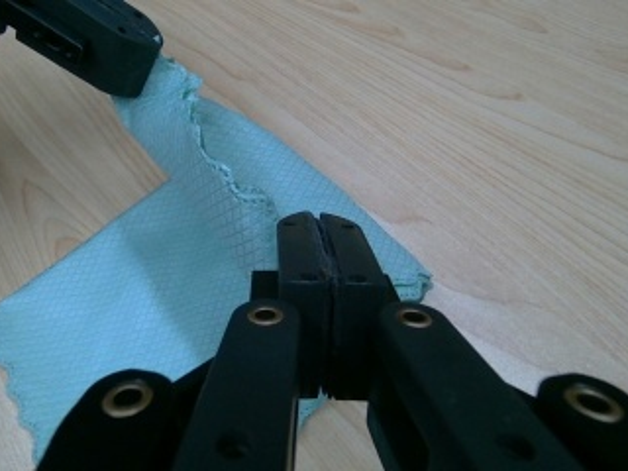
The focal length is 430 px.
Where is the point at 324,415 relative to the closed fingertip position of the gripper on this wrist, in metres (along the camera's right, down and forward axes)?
(0.004, 0.057, 0.038)

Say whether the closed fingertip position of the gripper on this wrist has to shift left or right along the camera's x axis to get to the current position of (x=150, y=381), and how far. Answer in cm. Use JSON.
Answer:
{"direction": "left", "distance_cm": 2.2}

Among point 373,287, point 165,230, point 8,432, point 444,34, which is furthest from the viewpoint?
point 444,34

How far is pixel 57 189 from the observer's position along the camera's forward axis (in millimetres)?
206

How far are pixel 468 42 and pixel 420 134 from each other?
0.082 m

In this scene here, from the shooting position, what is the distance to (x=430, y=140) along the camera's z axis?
21.8 centimetres

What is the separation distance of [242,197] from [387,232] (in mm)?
96

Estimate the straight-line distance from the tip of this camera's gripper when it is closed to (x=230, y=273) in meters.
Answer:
0.076

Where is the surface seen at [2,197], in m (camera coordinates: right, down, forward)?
(-0.158, -0.020, 0.204)

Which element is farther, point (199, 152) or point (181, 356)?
point (181, 356)

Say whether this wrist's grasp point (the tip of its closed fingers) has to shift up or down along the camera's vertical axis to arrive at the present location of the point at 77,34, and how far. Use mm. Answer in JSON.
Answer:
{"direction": "up", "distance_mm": 69}

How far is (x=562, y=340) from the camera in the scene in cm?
16.5

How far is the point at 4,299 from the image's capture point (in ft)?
0.568

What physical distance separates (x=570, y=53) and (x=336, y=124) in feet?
0.463

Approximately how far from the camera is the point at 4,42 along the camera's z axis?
0.273 m

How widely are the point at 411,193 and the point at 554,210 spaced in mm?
61

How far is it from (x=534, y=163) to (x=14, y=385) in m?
0.244

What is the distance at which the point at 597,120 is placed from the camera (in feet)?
0.731

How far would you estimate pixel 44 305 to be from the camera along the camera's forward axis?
0.563 feet

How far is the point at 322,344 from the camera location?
0.078m

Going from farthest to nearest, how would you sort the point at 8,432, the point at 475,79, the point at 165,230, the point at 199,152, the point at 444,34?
the point at 444,34, the point at 475,79, the point at 165,230, the point at 8,432, the point at 199,152

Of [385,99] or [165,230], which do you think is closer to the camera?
[165,230]

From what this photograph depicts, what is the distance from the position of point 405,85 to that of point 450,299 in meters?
0.127

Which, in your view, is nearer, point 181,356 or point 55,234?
point 181,356

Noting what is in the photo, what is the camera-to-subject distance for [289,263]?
3.16 inches

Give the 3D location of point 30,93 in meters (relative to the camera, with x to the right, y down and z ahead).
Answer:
(-0.173, -0.087, 0.245)

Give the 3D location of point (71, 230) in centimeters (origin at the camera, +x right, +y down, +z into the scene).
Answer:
(-11.5, -0.2, 19.3)
